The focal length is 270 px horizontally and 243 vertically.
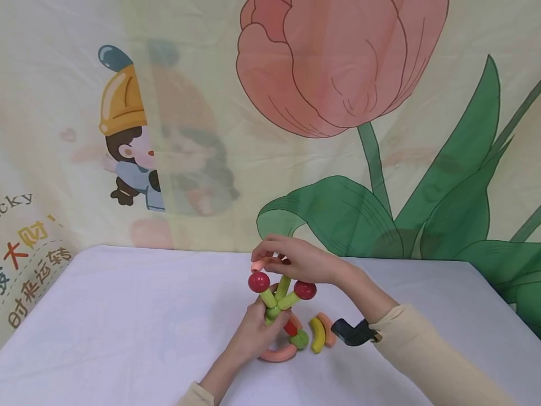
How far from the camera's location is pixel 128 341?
0.466m

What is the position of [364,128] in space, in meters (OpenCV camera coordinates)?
(0.165, -0.146, 0.489)

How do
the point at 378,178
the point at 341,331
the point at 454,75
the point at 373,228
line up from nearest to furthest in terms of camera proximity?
the point at 341,331 < the point at 454,75 < the point at 378,178 < the point at 373,228

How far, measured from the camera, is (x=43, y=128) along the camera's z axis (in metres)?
0.444

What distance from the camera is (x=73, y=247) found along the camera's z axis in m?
0.658

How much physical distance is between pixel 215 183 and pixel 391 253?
48.3 centimetres

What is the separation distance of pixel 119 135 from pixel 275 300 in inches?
17.22

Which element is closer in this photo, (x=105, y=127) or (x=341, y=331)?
(x=341, y=331)

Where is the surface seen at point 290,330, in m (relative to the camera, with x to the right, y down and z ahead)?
(0.035, 0.254, 0.482)

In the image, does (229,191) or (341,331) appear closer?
(341,331)

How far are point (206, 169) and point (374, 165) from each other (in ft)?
1.071

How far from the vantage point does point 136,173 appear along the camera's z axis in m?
0.528

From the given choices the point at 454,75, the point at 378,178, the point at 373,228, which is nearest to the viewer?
the point at 454,75

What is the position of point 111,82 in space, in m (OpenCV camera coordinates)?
(-0.263, -0.222, 0.417)

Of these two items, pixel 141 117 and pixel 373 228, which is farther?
pixel 373 228

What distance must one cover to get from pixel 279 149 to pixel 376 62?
205 mm

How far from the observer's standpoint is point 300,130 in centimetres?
47.6

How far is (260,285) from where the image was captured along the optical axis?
0.411 meters

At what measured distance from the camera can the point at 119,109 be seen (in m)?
0.444

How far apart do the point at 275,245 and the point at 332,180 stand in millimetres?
217

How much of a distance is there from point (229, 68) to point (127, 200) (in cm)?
37.9

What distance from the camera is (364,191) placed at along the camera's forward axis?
579 millimetres

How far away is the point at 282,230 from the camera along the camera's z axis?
0.636 meters
